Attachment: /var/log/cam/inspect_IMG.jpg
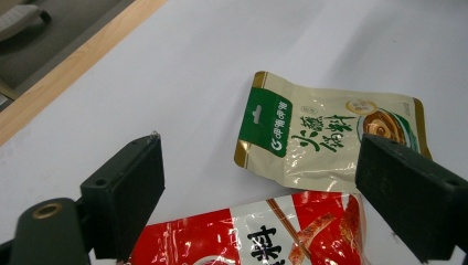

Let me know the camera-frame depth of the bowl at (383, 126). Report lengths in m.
approximately 0.222 metres
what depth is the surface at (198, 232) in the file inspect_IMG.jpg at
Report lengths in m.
approximately 0.216 metres
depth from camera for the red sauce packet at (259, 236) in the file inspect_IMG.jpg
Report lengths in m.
approximately 0.208 metres
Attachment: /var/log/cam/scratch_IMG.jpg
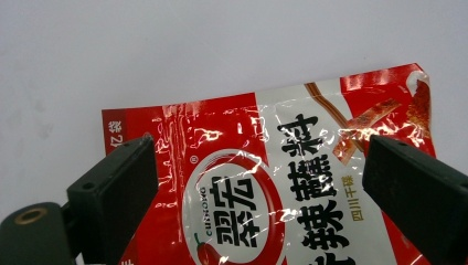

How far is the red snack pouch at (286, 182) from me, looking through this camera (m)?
approximately 0.152 metres
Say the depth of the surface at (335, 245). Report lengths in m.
approximately 0.139 metres
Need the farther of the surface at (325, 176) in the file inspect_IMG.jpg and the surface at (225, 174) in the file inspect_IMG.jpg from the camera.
the surface at (225, 174) in the file inspect_IMG.jpg
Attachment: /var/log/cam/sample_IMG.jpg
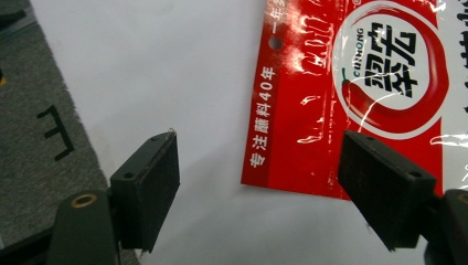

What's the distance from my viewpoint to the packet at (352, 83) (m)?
approximately 0.135 metres
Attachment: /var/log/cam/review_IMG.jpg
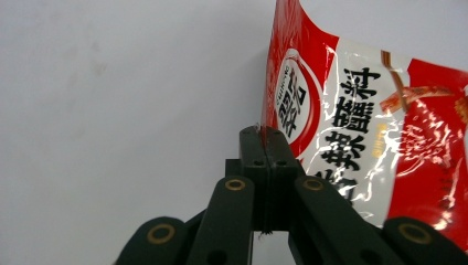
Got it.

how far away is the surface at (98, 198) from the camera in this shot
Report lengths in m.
approximately 0.162 metres
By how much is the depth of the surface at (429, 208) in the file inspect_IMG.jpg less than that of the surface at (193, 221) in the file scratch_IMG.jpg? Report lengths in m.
0.085 metres
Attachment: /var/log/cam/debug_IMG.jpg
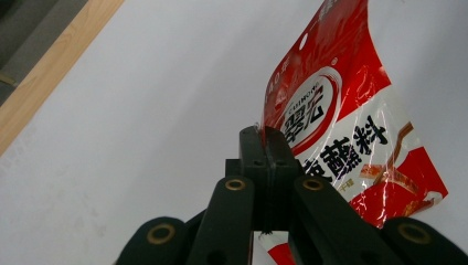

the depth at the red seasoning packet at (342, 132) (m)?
approximately 0.179 metres
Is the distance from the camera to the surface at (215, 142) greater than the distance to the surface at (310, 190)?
yes
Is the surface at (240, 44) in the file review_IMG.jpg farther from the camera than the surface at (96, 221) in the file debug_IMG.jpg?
no
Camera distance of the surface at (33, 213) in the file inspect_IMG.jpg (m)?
approximately 0.061 metres
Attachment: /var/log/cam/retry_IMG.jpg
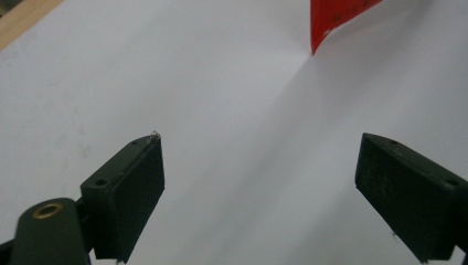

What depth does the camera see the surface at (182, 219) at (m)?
approximately 0.185 metres
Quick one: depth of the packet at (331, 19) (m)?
approximately 0.200 metres
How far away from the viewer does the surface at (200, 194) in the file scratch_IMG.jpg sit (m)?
approximately 0.153 metres
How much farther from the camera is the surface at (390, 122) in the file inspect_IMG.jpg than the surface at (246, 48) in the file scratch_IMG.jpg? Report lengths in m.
0.037 metres
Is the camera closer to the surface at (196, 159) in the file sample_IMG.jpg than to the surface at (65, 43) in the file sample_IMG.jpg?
yes
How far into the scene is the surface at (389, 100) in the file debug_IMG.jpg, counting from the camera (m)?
approximately 0.178 metres
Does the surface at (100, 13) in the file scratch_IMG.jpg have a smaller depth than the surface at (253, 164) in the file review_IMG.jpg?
no
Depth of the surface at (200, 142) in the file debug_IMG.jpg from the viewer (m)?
approximately 0.267 metres
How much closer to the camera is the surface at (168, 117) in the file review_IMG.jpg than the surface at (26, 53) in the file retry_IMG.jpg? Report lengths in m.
0.083 metres
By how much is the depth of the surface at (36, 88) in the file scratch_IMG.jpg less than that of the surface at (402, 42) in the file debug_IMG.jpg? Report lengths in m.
0.064 metres
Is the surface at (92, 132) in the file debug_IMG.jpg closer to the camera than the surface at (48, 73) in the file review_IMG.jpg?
no
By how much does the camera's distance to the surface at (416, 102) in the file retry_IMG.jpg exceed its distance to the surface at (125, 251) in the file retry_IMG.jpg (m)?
approximately 0.118 metres
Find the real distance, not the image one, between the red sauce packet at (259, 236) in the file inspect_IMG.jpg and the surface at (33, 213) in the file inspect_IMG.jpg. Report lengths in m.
approximately 0.179 metres
